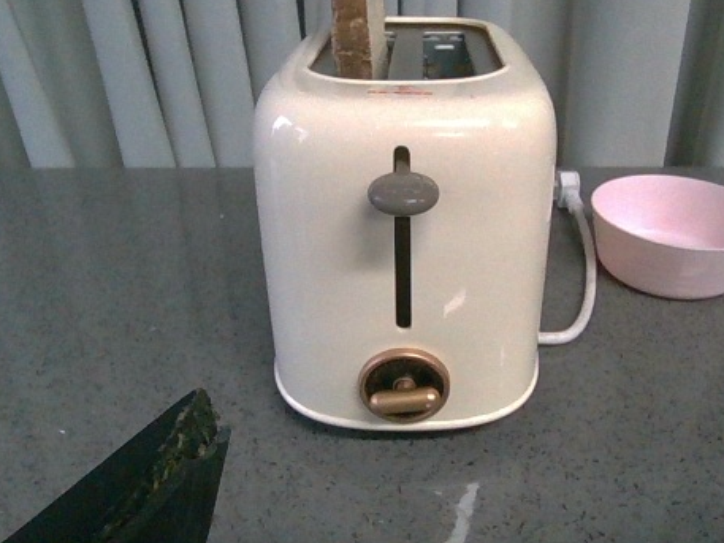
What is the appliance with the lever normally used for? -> Toasting bread
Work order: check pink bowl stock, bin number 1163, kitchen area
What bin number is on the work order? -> The bin number is 1163.
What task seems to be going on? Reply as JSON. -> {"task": "putting bread in a toaster"}
Distance from camera to the point at <487, 220>: does it exceed 200 millimetres? True or false? -> true
The cream toaster at <406, 227> is how far from the camera in millimetres? -> 231 millimetres
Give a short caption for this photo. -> Cream toaster on a grey speckled counter
How long would a straight line from the point at <487, 220> to the cream toaster at <406, 227> be in millimetres? -> 32 millimetres
